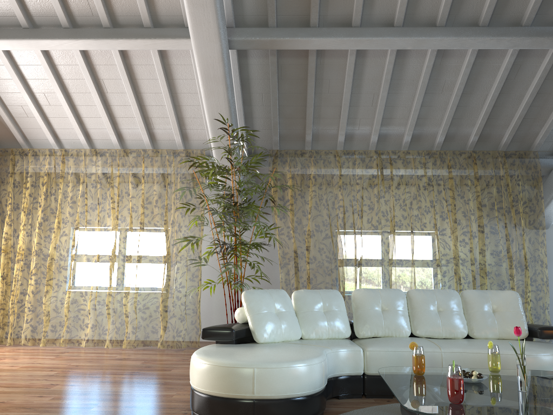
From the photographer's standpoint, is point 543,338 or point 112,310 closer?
point 543,338

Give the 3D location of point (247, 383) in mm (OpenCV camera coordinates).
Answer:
(-172, 1028, 2792)

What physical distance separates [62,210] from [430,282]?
1089 cm

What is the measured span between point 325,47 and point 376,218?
743 cm

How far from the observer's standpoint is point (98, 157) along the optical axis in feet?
46.6

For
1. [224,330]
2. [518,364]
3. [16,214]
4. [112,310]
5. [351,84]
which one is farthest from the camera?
[16,214]

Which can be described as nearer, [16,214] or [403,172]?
[403,172]

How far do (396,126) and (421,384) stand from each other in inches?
162

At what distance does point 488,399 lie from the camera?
2.26 metres

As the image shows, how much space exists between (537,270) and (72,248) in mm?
18040

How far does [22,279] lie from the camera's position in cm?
1452

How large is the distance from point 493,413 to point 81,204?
14.3 metres

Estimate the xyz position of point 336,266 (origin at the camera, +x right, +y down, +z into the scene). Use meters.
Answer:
(1.42, 1.41, 11.42)

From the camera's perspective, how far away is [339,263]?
1570 cm

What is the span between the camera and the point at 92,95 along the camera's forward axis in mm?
5719

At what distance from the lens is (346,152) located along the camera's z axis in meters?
12.3

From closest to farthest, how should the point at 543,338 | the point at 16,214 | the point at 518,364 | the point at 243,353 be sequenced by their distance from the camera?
the point at 518,364
the point at 243,353
the point at 543,338
the point at 16,214

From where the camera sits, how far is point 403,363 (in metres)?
3.56

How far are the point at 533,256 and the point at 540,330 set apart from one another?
27.0ft

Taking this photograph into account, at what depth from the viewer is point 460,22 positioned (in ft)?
16.0

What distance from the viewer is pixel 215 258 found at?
22.9ft

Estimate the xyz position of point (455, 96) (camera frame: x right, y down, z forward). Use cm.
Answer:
(209, -130, 559)

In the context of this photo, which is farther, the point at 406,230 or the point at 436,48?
the point at 406,230
